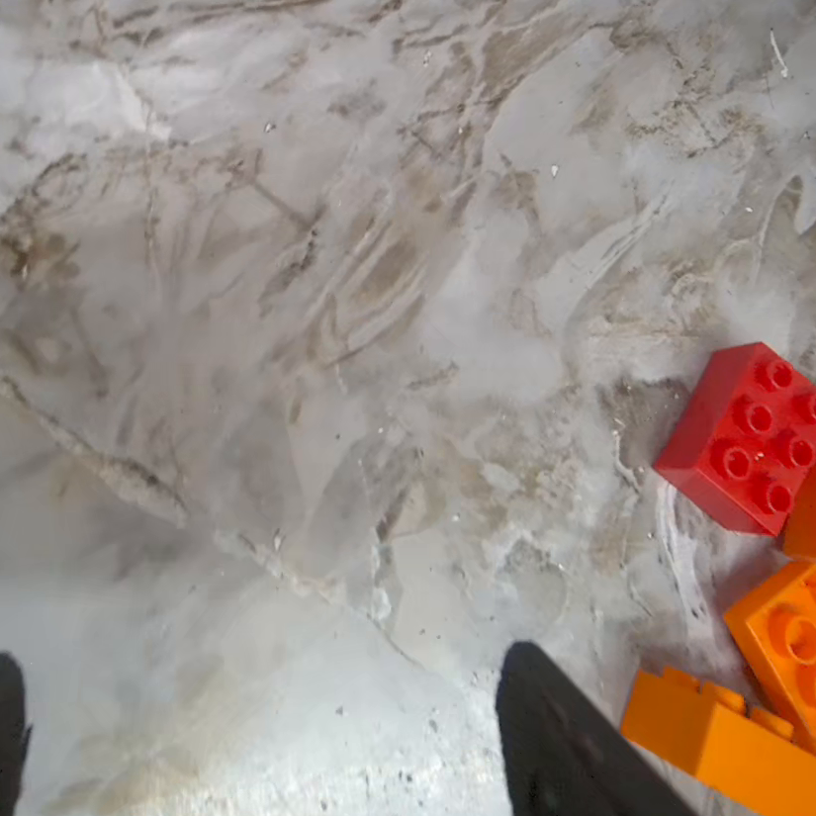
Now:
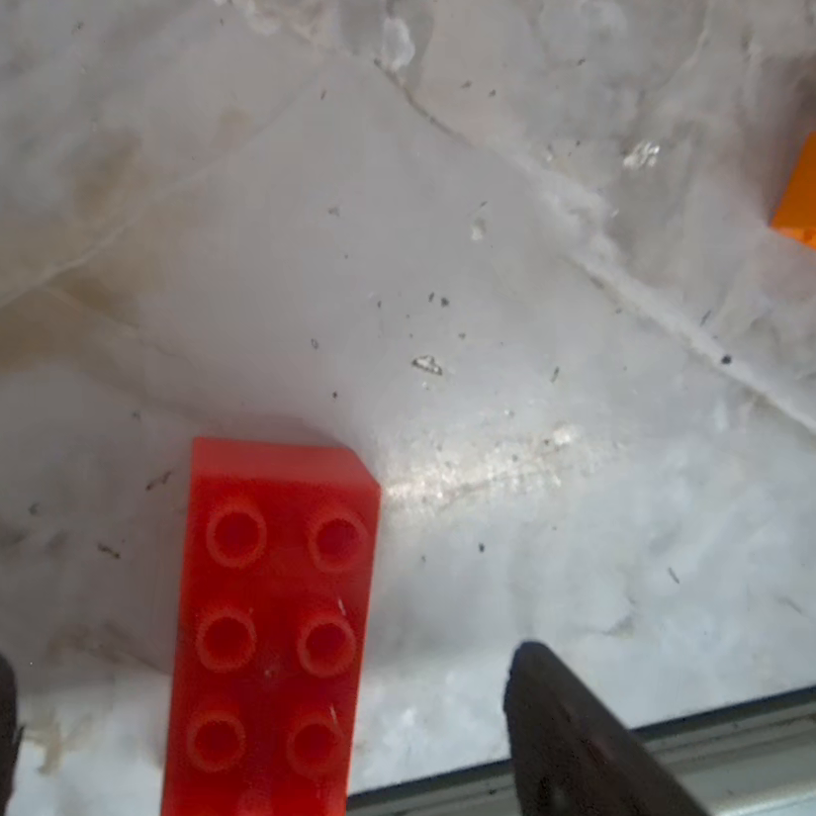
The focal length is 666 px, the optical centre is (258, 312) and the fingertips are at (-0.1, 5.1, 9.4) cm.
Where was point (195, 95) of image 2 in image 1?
[258, 633]
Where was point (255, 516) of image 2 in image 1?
out of view
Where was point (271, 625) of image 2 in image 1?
out of view
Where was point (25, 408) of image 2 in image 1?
out of view
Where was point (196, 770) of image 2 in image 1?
out of view
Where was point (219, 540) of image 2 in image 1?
out of view
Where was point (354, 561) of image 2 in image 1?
out of view
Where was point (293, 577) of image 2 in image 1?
out of view
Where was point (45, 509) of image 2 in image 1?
out of view
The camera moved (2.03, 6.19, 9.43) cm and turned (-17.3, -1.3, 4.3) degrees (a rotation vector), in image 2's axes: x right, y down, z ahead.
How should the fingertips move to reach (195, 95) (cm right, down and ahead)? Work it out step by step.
Match in image 1: (258, 633)
Lens distortion: small, but non-square pixels can throw off triangulation
Depth ≈ 11.9 cm
Right of the camera ≈ -1.1 cm
Down from the camera ≈ -3.6 cm
Offset = (right, down, depth) - fingertips = (-1.1, -3.6, 11.9) - (-0.1, 5.1, 9.4) = (-1.0, -8.7, 2.5) cm
Between the fingers? no
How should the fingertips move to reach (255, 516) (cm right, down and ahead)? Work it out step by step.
Match in image 1: out of view, so can't triangulate
Depth ≈ 10.5 cm
Right of the camera ≈ 0.0 cm
Down from the camera ≈ 3.0 cm
Offset = (right, down, depth) - fingertips = (0.0, 3.0, 10.5) - (-0.1, 5.1, 9.4) = (0.1, -2.1, 1.1) cm
Between the fingers? no
